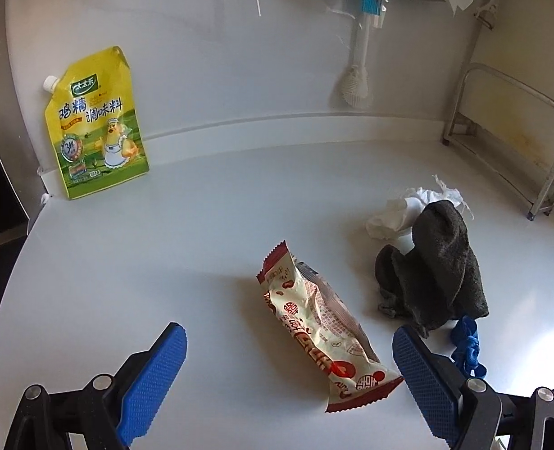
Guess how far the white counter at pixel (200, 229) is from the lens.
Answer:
25 cm or so.
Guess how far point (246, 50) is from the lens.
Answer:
29 cm or so.
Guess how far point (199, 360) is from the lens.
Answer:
15 cm or so.
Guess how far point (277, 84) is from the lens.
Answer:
32 cm or so.
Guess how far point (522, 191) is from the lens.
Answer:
27 cm or so.
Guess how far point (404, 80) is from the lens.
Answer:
34 cm or so.
